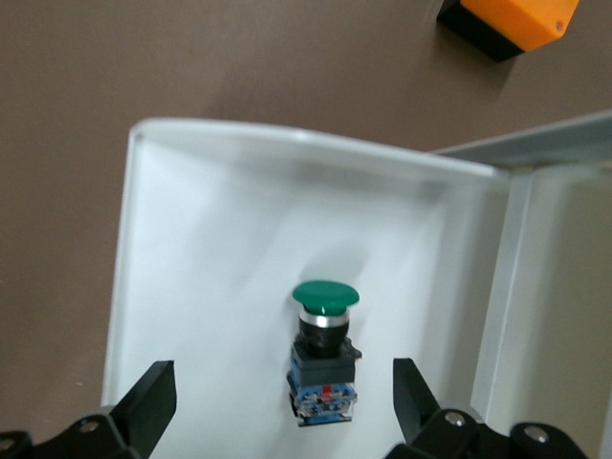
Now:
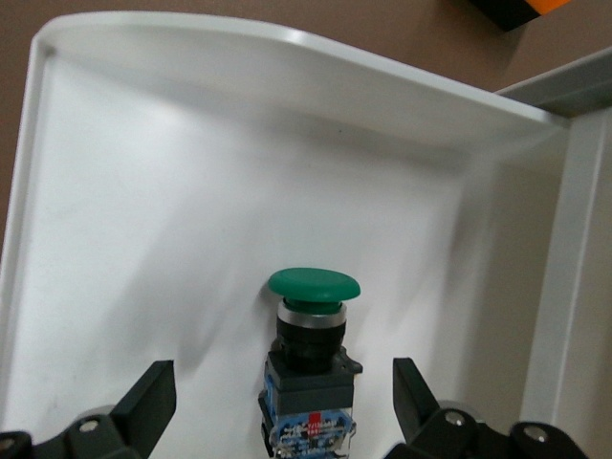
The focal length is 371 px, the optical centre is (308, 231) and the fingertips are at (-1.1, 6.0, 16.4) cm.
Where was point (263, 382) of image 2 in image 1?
[290, 363]
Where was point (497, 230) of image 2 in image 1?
[472, 247]
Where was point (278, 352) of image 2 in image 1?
[300, 342]
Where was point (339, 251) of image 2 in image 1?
[346, 268]
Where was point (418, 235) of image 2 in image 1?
[409, 253]
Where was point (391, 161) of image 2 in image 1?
[387, 196]
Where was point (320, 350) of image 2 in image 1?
[330, 341]
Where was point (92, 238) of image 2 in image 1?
[169, 263]
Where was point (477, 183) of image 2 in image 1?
[454, 212]
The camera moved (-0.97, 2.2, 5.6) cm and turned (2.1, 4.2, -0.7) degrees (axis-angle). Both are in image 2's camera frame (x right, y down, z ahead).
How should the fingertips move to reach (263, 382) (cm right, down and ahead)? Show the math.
Match in image 1: (290, 363)
Lens distortion: small
Corrected for the turn = (290, 363) rotated by (-2.1, -4.2, 0.7) degrees = (260, 379)
Parallax in x = 260 − 263 = -3 px, too small to triangulate
Estimated depth ≈ 18.0 cm
Right of the camera = (x − centre x) × depth ÷ focal length = (263 − 308) × 18.0 ÷ 371 = -2.2 cm
Down from the camera = (y − centre y) × depth ÷ focal length = (382 − 231) × 18.0 ÷ 371 = 7.3 cm
From the fingertips = (right, down, depth) − fingertips = (-2.2, 7.3, 18.0) − (-1.1, 6.0, 16.4) = (-1.1, 1.3, 1.6) cm
If I closed now, would that point be between the fingertips? maybe
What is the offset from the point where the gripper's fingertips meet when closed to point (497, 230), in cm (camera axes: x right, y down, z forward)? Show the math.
Match in image 1: (472, 247)
Lens distortion: small
Corrected for the turn = (472, 247) rotated by (-2.1, -4.2, 0.7) degrees = (441, 262)
Parallax in x = 441 − 497 = -56 px
Pixels from centre = 441 − 308 = 133 px
Depth = (focal length × move right − pixels from centre × move ahead) ÷ parallax = (371 × (-0.97) − 133 × 5.6) ÷ (-56) = (-359.87 − 744.8) ÷ (-56) = -1104.67 ÷ (-56) = 19.7 cm
Right of the camera = (x − centre x) × depth ÷ focal length = (497 − 308) × 19.7 ÷ 371 = 10.0 cm
Down from the camera = (y − centre y) × depth ÷ focal length = (230 − 231) × 19.7 ÷ 371 = -0.1 cm
From the fingertips = (right, down, depth) − fingertips = (10.0, -0.1, 19.7) − (-1.1, 6.0, 16.4) = (11.1, -6.1, 3.3) cm
If I closed now, would that point be between the fingertips? no
